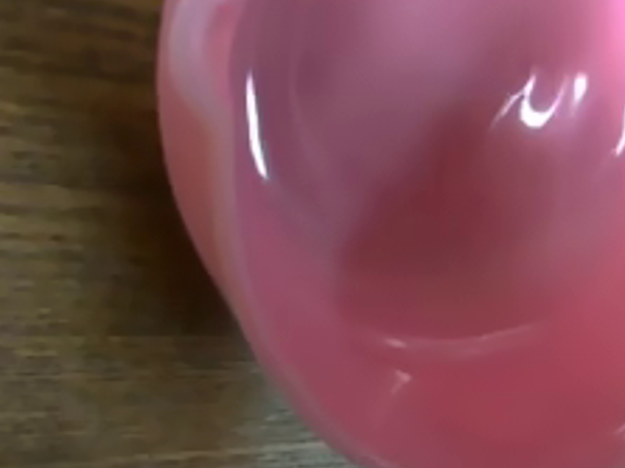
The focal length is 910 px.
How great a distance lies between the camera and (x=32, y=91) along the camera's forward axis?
0.090 metres

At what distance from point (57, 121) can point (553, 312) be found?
0.059 meters

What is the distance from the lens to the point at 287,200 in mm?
98

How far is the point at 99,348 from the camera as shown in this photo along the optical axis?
10.1 cm

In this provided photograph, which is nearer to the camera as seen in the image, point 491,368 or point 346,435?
point 346,435

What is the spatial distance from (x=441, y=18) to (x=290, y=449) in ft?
0.184

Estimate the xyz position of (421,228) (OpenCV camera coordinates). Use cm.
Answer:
(1.3, -0.1, 10.5)

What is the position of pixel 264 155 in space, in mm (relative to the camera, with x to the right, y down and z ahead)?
(-5, -8, 95)

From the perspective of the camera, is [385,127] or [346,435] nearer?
[346,435]

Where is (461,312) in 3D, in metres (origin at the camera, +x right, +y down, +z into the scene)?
(0.018, 0.009, 0.107)

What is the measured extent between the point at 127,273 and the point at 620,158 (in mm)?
59

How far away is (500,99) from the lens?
0.341ft

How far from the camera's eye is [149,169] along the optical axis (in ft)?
0.316

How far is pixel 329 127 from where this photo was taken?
0.320 ft

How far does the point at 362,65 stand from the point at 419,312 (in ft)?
0.096

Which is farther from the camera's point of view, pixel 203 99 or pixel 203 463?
pixel 203 463

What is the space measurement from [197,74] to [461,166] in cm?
5.1

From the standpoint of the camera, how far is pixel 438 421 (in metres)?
0.087

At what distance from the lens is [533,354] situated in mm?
101

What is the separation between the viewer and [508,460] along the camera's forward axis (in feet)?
0.280

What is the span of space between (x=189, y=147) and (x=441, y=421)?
1.53 inches
